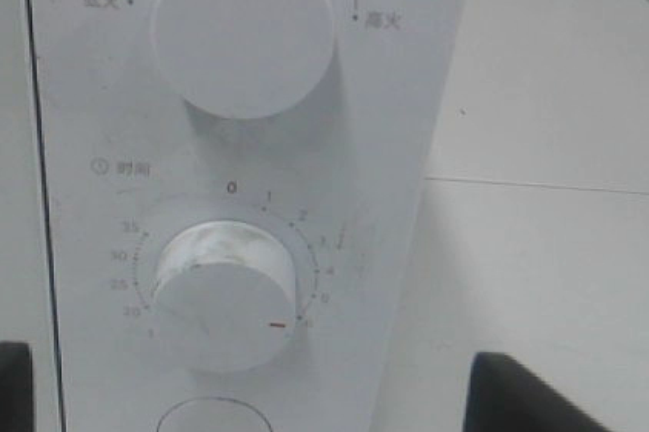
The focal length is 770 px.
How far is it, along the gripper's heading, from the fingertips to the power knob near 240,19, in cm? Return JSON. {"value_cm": 5.1}
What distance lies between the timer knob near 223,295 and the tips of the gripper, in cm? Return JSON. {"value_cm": 6.5}
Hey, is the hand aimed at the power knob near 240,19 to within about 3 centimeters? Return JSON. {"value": false}
